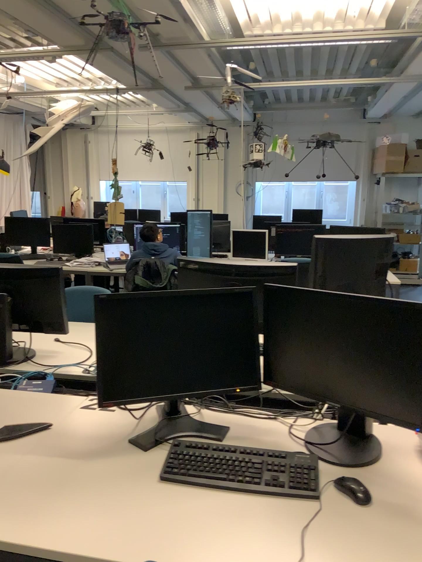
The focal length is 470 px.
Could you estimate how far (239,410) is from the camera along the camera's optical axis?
1766mm

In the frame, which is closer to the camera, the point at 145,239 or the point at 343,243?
the point at 343,243

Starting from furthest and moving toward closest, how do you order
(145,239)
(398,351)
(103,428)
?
(145,239) → (103,428) → (398,351)

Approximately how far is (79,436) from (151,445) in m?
0.25

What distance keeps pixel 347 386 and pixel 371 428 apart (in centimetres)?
31

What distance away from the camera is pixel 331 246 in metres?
2.04

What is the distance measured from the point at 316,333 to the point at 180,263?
2.94ft

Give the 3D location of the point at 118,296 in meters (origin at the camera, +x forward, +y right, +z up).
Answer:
(1.52, -0.30, -0.07)

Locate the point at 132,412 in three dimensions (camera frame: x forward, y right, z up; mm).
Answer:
(1732, -290, -512)

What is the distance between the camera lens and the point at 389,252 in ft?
6.90

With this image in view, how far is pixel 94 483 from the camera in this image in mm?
1322

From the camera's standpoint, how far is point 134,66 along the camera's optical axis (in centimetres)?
468

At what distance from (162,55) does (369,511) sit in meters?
4.18

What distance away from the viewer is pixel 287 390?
161cm

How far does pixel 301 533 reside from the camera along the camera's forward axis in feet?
3.75

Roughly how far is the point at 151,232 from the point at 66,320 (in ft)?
6.60

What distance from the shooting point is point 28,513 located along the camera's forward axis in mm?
1198

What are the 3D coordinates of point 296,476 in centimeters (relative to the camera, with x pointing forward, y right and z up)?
(131, 24, -57)

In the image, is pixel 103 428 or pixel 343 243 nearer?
pixel 103 428

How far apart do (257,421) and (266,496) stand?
409 mm

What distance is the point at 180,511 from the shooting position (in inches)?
47.8

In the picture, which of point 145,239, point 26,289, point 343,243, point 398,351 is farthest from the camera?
point 145,239

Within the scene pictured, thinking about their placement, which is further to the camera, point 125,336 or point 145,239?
point 145,239
